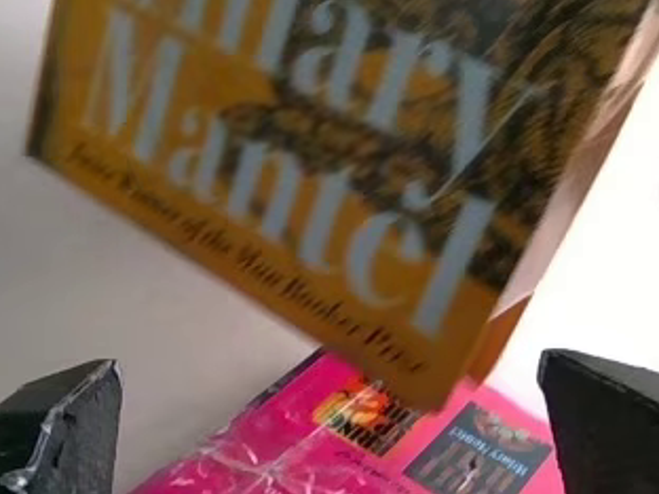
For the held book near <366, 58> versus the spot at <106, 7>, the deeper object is the spot at <106, 7>.
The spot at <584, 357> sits 0.101 m from the camera.
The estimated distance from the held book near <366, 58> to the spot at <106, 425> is 0.116 m.
